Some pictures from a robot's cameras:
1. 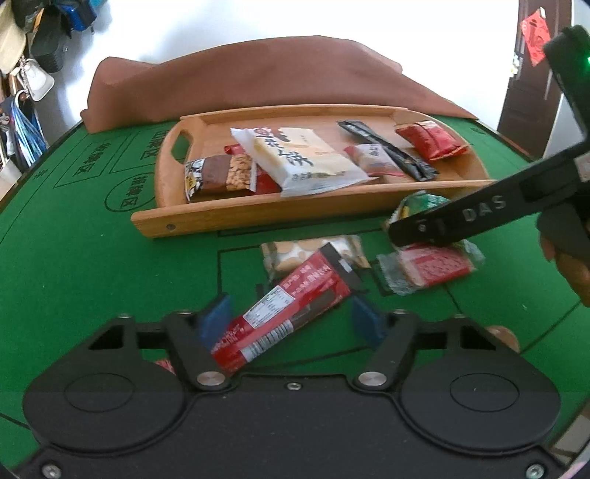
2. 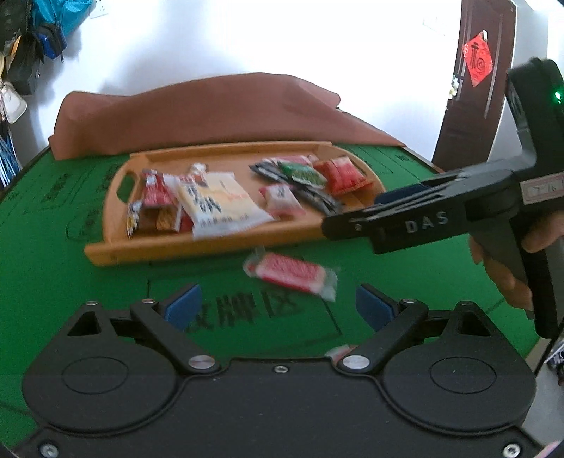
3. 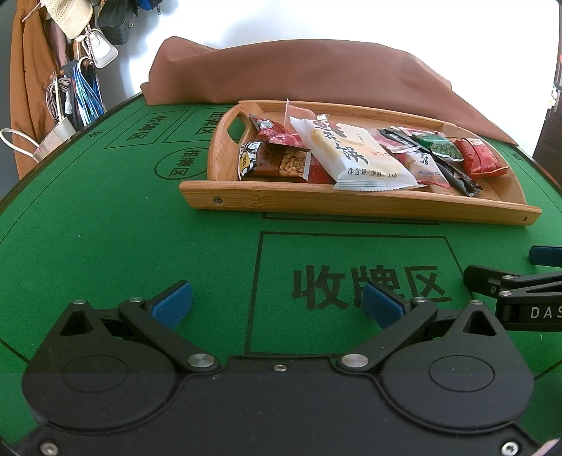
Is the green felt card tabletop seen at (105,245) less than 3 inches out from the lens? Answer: No.
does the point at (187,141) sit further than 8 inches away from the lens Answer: Yes.
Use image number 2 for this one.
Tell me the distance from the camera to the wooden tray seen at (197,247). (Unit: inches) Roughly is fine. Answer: 10
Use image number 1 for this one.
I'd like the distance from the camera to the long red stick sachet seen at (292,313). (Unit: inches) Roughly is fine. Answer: 6
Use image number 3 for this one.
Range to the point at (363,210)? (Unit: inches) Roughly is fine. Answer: 8
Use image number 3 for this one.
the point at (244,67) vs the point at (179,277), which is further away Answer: point at (244,67)
